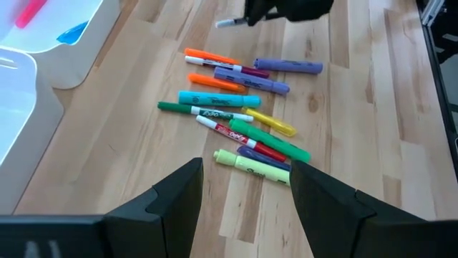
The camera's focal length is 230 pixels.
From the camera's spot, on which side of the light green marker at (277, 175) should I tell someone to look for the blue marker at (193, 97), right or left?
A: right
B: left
B: left
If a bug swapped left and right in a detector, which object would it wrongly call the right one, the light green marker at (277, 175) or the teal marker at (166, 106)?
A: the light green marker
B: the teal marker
B: the teal marker
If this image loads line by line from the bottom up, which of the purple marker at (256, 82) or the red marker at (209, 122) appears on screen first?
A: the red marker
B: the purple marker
A: the red marker
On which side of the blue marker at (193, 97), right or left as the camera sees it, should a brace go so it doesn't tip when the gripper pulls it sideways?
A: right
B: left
A: right
